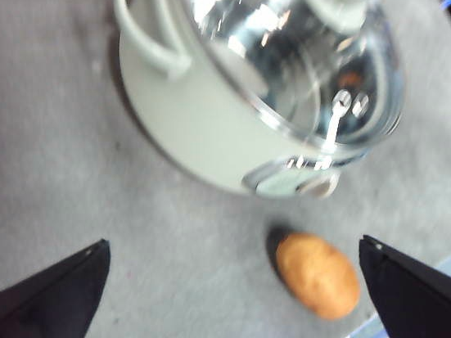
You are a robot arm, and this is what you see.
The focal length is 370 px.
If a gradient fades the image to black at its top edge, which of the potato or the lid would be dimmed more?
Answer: The lid
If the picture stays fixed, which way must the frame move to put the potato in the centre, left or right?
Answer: Right
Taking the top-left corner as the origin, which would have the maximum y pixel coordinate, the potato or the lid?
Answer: The potato
